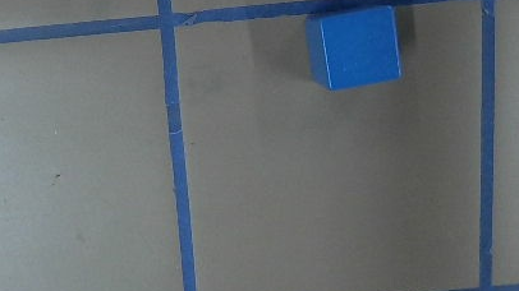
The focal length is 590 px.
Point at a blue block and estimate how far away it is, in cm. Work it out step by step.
Location: (354, 44)
Endpoints: (310, 54), (396, 43)
Size in pixels = √((396 − 310)² + (54 − 43)²) = 87 px
True size ≈ 5.8 cm
Depth = focal length × true size / size in pixels = 590 × 5.8 / 87 = 39.3 cm
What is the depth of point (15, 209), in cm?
46.4
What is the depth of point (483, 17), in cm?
43.9
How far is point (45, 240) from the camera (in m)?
0.47
